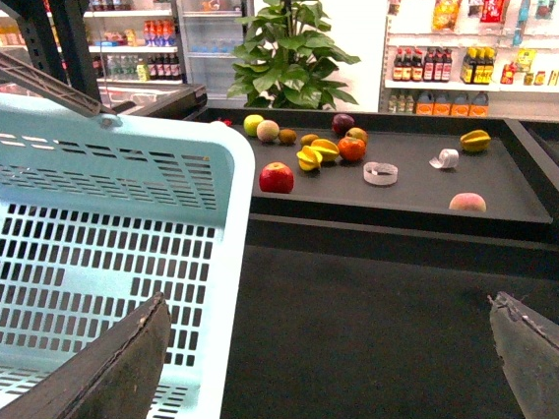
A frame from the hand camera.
Between the point at x=147, y=139 and the mango seen at x=474, y=141, which is further from where the shot was taken?
Options: the mango seen at x=474, y=141 | the point at x=147, y=139
-> the mango seen at x=474, y=141
closer to camera: the point at x=211, y=198 or the point at x=397, y=183?
Options: the point at x=211, y=198 | the point at x=397, y=183
-> the point at x=211, y=198
Guess how far the point at x=222, y=109 is from the lens.
Options: 1.570m | 2.204m
-> 1.570m
